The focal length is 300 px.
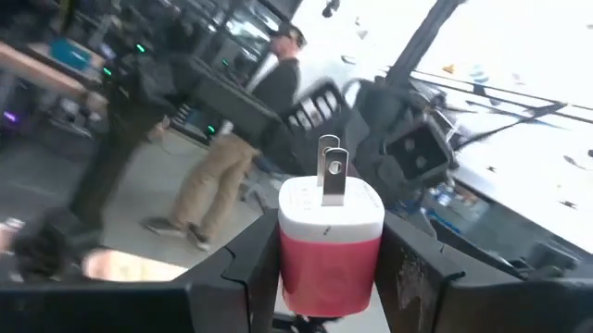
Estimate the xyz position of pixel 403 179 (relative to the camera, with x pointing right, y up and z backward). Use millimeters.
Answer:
(93, -9, -267)

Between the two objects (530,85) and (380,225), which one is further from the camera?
(530,85)

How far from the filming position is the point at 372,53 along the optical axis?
3.895 metres

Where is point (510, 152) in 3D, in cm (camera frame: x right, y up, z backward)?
(250.4, 20.5, -351.6)

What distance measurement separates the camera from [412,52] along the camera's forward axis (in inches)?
19.63

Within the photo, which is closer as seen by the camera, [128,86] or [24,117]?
[128,86]

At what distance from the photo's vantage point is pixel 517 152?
347.3cm

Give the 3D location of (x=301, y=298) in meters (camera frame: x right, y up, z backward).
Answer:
(0.001, -0.037, -0.086)

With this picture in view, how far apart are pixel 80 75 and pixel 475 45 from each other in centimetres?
377.0

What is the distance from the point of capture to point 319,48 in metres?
4.046

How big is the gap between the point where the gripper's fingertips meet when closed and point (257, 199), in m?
3.652

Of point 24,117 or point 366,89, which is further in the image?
point 24,117

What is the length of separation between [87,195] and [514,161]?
13.703ft

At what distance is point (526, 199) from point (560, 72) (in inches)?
54.82

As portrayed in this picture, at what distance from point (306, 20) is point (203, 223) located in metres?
3.097

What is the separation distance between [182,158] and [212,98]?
3.568m

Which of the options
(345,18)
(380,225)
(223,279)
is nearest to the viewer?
(223,279)

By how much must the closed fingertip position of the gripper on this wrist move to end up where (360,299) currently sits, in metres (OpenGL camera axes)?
(0.008, -0.019, 0.023)

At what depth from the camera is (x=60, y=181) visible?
1939 millimetres

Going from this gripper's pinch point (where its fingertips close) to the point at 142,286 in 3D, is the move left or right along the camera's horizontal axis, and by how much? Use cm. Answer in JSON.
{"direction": "left", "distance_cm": 2.8}

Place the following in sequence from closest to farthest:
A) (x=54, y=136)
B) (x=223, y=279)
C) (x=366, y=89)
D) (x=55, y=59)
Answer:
(x=223, y=279) → (x=366, y=89) → (x=55, y=59) → (x=54, y=136)

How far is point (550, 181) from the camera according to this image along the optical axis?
10.810 feet

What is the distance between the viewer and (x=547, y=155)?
3.308 metres

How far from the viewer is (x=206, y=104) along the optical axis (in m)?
0.378

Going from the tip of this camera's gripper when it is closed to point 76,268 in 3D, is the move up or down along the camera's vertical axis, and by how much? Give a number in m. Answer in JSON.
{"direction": "down", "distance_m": 0.168}

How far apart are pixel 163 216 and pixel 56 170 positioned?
2.534 feet

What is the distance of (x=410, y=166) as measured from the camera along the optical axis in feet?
0.871
